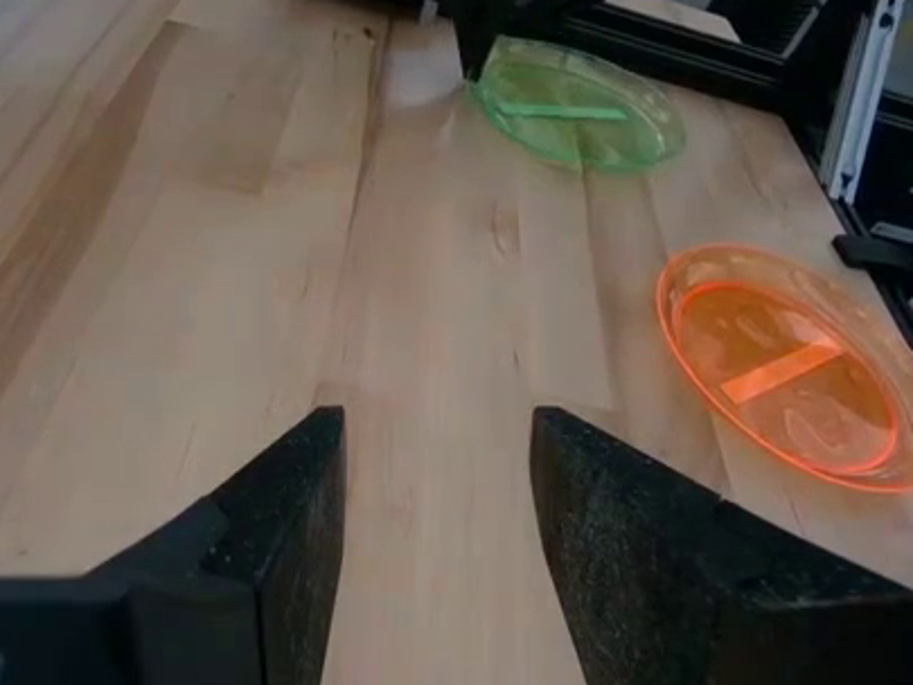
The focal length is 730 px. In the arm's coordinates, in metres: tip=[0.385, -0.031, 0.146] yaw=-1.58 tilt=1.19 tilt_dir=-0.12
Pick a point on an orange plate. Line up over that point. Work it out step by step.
Orange plate: pixel (801, 368)
Going straight down, the gripper lands: below the image
Gap right in the image ≈ 0.249 m
Gap up in the image ≈ 0.195 m
Image right, in the arm's axes = (cos(yaw), sin(yaw)) = (cos(-1.58), sin(-1.58)) = (-0.009, -1.000)
Image up, in the arm's axes = (-sin(yaw), cos(yaw)) = (1.000, -0.009)
Move = gap right · image right + gap up · image up = 0.249 · (-0.009, -1.000) + 0.195 · (1.000, -0.009) = (0.193, -0.251) m
Target = tip + move = (0.385, -0.031) + (0.193, -0.251) = (0.578, -0.282) m
Length of the move = √(0.193² + (-0.251)²) = 0.317 m
Lined up before moving (within 0.02 m)? 0.317 ≥ 0.02, so no
